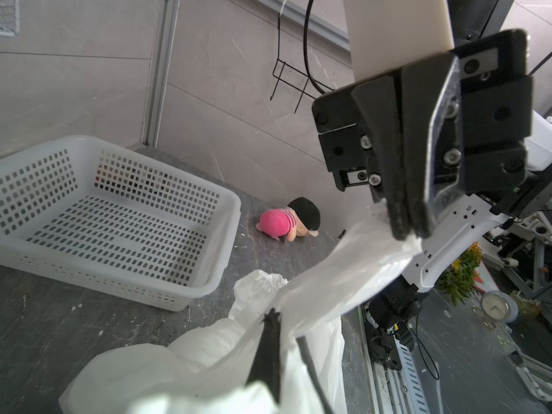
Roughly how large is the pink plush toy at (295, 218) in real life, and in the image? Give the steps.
Actual span ~ 18.3 cm
Opposite edges: (256, 226), (319, 214)
Span in the image = sqrt((319 - 256)**2 + (226 - 214)**2) = 64 px
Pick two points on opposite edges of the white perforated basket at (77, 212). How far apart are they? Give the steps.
Actual span ~ 25.9 cm
Opposite edges: (73, 283), (111, 144)
Span in the image = sqrt((111 - 73)**2 + (283 - 144)**2) = 144 px
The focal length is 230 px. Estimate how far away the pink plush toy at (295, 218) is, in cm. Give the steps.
Depth = focal length * actual span / span in the image = 230 * 18.3 / 64 = 65.8 cm
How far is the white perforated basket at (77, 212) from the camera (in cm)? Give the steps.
Depth = focal length * actual span / span in the image = 230 * 25.9 / 144 = 41.4 cm
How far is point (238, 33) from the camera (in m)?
0.629
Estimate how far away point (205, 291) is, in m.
0.323
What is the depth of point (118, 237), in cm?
43.9
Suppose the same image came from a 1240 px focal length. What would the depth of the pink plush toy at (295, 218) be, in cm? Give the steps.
Depth = focal length * actual span / span in the image = 1240 * 18.3 / 64 = 354.6 cm
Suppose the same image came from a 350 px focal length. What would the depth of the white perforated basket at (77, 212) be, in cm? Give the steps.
Depth = focal length * actual span / span in the image = 350 * 25.9 / 144 = 63.0 cm
